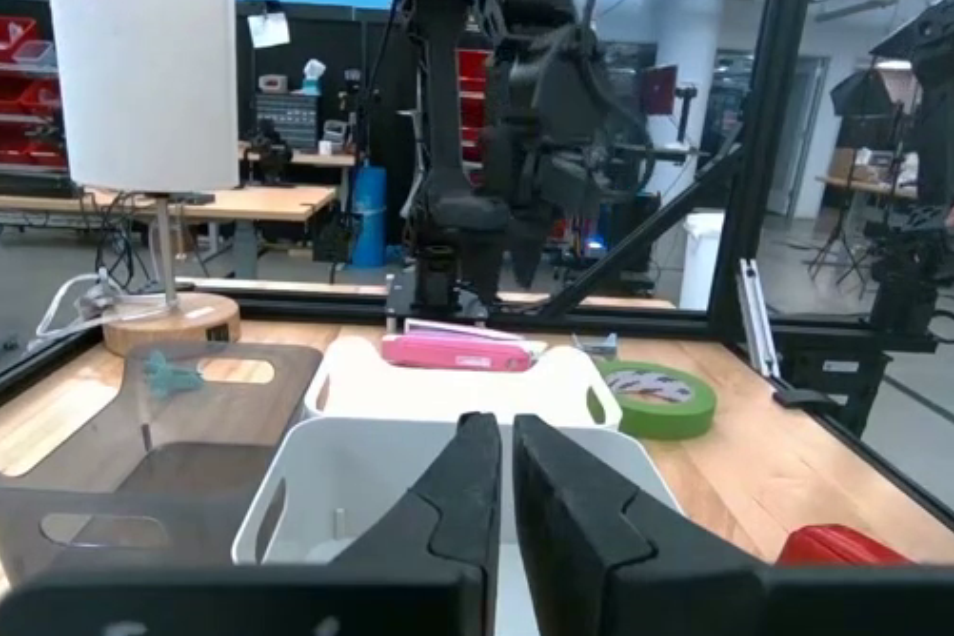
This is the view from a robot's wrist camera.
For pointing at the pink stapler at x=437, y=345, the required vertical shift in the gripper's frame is down.
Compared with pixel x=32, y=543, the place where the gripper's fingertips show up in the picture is higher.
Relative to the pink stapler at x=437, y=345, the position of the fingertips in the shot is lower.
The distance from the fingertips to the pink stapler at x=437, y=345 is 38.4 cm.
